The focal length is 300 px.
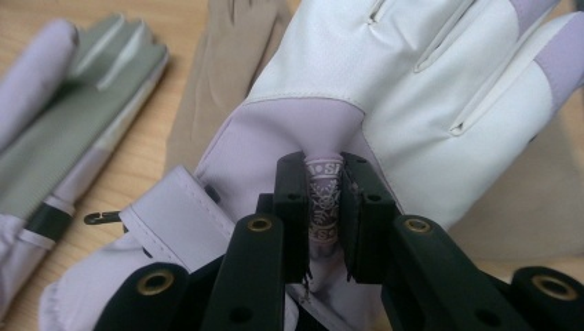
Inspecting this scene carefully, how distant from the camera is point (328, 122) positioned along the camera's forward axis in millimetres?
109

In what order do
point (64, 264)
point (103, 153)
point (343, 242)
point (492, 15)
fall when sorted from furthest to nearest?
point (103, 153)
point (64, 264)
point (492, 15)
point (343, 242)

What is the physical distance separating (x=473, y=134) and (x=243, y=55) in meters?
0.18

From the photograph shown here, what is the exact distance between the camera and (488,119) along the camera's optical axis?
4.85 inches

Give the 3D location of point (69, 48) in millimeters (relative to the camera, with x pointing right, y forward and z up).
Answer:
(-137, 183, 72)

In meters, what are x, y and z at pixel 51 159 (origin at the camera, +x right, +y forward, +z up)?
(-0.143, 0.177, 0.004)

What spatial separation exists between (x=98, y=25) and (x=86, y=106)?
0.10 meters

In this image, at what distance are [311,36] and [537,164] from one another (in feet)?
0.50

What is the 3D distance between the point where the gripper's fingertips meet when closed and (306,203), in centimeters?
3.7

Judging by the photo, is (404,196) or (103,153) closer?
(404,196)

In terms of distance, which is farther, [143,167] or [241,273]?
[143,167]

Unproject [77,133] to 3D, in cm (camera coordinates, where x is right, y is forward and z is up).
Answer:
(-13.6, 18.8, 2.0)

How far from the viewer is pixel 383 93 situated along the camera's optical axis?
0.12 metres

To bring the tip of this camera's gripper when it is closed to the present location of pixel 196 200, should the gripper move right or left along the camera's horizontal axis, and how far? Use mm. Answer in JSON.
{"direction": "left", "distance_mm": 39}

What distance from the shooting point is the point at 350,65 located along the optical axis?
0.361 ft

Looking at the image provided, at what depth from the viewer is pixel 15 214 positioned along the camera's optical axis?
0.16 meters

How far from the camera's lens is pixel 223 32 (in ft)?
0.87

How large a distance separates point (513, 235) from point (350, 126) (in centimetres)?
11.2

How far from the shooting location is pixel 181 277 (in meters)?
0.06

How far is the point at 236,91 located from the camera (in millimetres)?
226

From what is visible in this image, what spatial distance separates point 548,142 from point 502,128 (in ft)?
0.29

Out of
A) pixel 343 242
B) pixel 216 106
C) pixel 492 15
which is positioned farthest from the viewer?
pixel 216 106

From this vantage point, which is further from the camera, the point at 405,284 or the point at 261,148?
the point at 261,148

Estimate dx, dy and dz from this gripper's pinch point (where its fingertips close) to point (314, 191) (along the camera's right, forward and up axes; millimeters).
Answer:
(-1, -13, -2)

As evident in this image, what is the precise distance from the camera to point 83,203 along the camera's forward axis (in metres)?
0.19

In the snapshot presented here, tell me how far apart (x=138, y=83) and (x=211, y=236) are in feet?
0.57

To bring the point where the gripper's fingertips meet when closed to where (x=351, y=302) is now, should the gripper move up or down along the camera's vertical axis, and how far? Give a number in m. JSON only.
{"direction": "down", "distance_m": 0.038}
